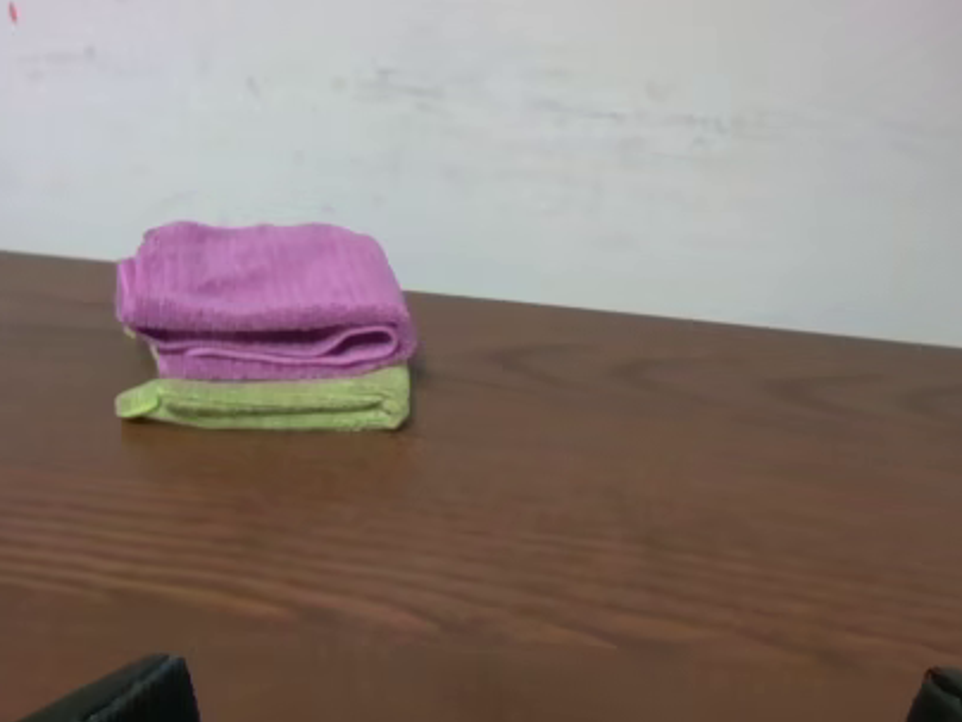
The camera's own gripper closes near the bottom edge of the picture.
### By how much, and which way, is the lime-green cloth at (332, 403) off to the side of the gripper? [m]
0.121 to the left

### Can you tell how far the lime-green cloth at (332, 403) is from the camera? [m] Leave out the unit.
0.436

### How far apart are the jaw tips and the purple cloth at (263, 303)? [m] Leave out the unit.
0.382

